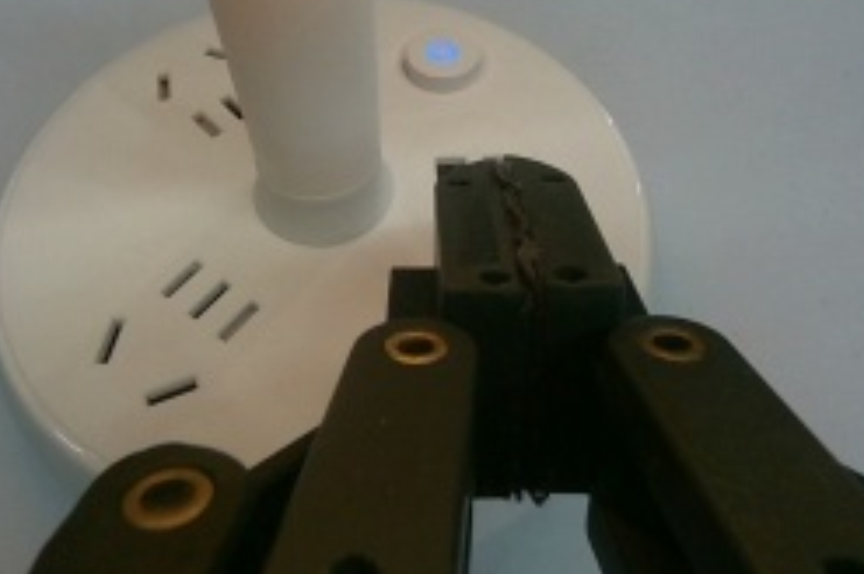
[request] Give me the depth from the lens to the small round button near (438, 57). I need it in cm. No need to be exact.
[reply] Close to 15 cm.
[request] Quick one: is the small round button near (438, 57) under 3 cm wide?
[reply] Yes
